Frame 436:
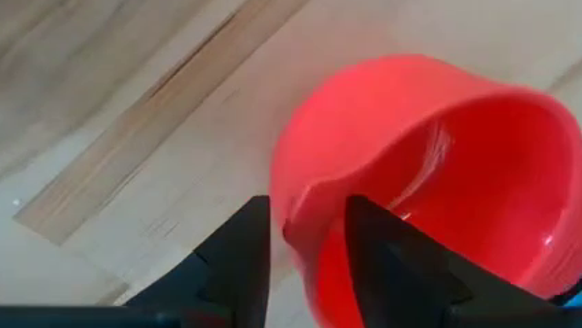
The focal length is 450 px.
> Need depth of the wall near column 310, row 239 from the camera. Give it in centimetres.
10.2 cm
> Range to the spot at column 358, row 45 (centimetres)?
13.3 cm
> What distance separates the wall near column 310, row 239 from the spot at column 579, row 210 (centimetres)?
7.8 cm
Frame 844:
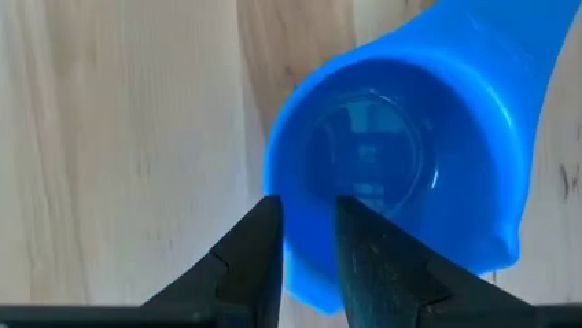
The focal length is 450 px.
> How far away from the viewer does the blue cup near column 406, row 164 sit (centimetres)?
17.2 cm
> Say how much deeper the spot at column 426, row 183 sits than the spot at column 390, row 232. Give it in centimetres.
8.8 cm
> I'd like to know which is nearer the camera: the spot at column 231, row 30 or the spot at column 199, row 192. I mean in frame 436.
the spot at column 231, row 30
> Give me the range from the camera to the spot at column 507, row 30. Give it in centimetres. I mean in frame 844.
12.6 cm
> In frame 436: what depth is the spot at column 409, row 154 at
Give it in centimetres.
14.4 cm
